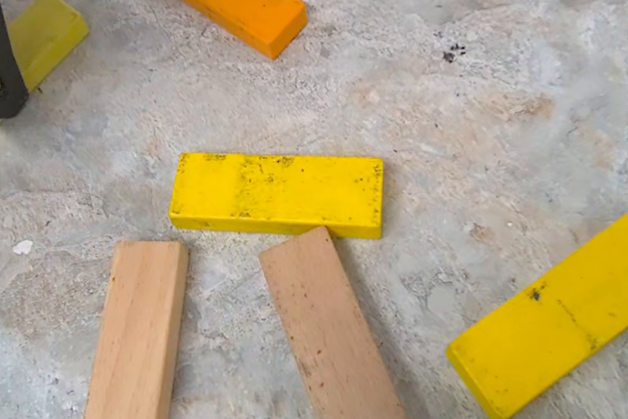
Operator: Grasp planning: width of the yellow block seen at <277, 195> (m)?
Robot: 0.032
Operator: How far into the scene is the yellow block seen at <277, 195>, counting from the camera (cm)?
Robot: 26.2
